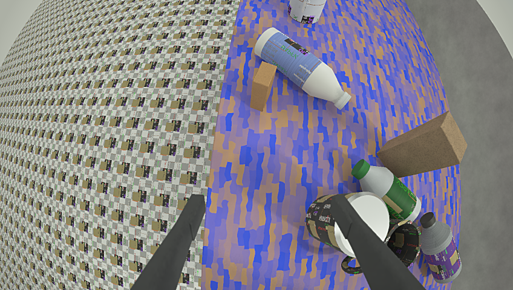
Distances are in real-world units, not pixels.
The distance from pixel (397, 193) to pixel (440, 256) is 7.0 in.
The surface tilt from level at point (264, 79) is 0°.
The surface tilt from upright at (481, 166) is 0°.
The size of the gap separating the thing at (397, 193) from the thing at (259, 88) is 6.7 in.
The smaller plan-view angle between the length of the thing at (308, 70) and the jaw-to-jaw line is 41°.
